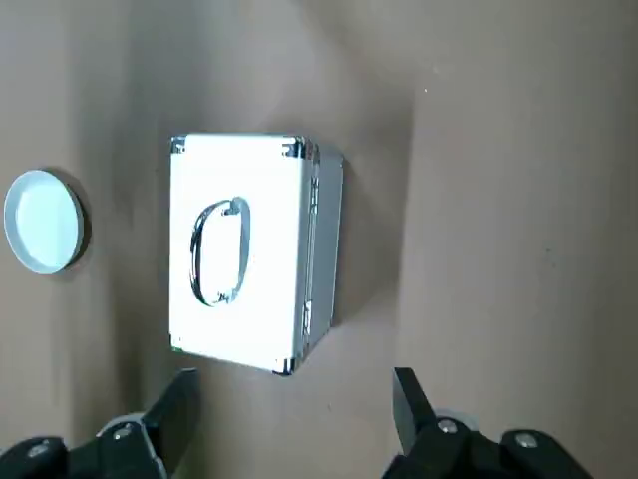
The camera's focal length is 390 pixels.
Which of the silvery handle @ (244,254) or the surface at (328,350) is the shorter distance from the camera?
silvery handle @ (244,254)
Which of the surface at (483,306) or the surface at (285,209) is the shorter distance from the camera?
surface at (285,209)
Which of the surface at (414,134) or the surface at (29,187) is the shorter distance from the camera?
surface at (414,134)
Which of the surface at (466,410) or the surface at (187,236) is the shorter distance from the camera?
surface at (187,236)
